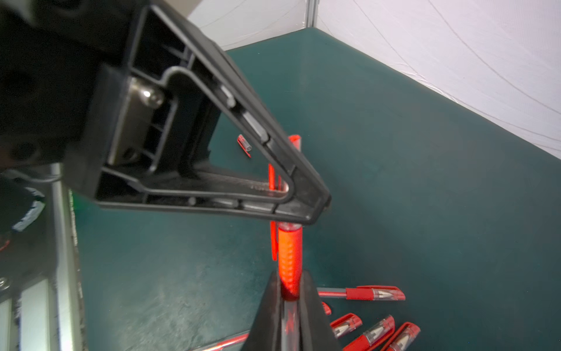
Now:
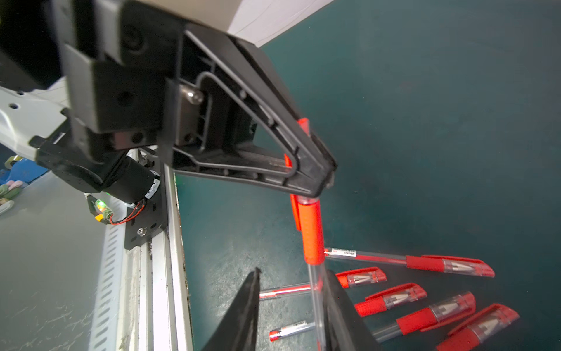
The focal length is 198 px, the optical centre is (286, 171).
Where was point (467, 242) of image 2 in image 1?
[387, 271]
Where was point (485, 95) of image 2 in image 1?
[394, 150]
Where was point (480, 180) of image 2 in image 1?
[393, 219]
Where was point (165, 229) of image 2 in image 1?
[49, 276]
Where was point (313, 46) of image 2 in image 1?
[261, 72]
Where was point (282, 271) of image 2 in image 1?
[228, 317]
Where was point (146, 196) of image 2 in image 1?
[16, 226]
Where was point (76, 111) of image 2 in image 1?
moved
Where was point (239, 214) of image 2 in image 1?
[173, 251]
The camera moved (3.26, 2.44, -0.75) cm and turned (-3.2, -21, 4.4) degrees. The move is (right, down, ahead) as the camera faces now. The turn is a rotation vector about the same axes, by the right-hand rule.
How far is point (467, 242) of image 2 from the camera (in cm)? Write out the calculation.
Match in image 1: (387, 271)
Lens distortion: small, but non-square pixels can throw off triangulation
Depth by eye ≈ 19.1 cm
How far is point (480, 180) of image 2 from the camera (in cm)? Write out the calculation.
Match in image 1: (393, 219)
Lens distortion: small
With the camera's turn undone = (393, 219) rotated by (3.2, 21, -4.4) degrees = (519, 208)
Parallax in x = 519 − 480 = 39 px
Pixels from centre = 519 − 286 = 233 px
Depth = (focal length × move right − pixels from centre × move ahead) ÷ parallax = (198 × 3.26 − 233 × (-0.75)) ÷ 39 = (645.48 − (-174.75)) ÷ 39 = 820.23 ÷ 39 = 21.0 cm
